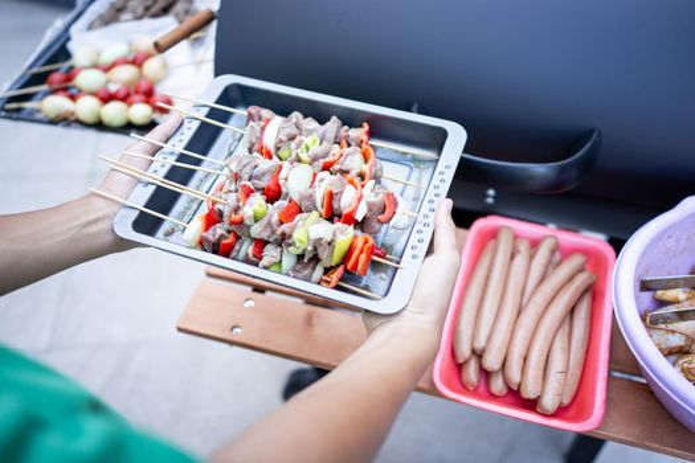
Question: Work out how far the wooden skewer stick @ [375, 143] is from the camera's viewpoint. (Unit: centimetres)
Answer: 94.7 centimeters

Question: Check the length of the metal baking tray @ [321, 110]. (Unit: centimetres)
Answer: 33.7 centimeters

Question: Before the grasp: does the pink plastic tray @ [596, 348] fit within a 11 centimeters grip aperture?
Answer: Nope

Question: Would you mind estimating how wide the wooden skewer stick @ [375, 143] is? (Unit: centimetres)
Answer: 0.3 centimeters

Question: Say how far the wooden skewer stick @ [375, 143] is from the pink plastic tray @ [596, 348]. (Unit: centimetres)
Answer: 33.4 centimeters

Question: What's the range from the camera to the pink plastic tray @ [596, 348]? (Unit: centimetres)
Answer: 90.1 centimeters

Question: Okay, and how long is the tray with skewers @ [298, 189]? (Unit: centimetres)
Answer: 37.4 centimeters

